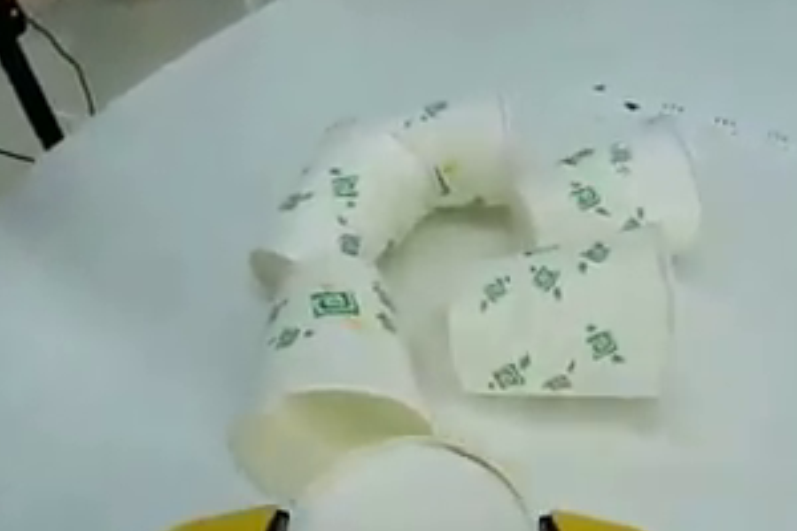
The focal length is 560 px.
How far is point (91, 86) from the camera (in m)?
2.654
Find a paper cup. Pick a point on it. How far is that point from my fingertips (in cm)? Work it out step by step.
Where the fingertips would meet: pixel (455, 479), depth ≈ 12.8 cm
Paper cup: pixel (559, 319), depth ≈ 19.6 cm
Ahead = object depth - fingertip depth = 19.6 - 12.8 = 6.8 cm
Right of the fingertips ≈ 4.3 cm
Down from the fingertips ≈ -3.1 cm
Total distance = √(ahead² + right² + down²) = √(6.8² + 4.3² + (-3.1)²) = 8.6 cm
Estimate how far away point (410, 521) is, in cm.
10.5
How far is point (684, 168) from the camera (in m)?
0.239
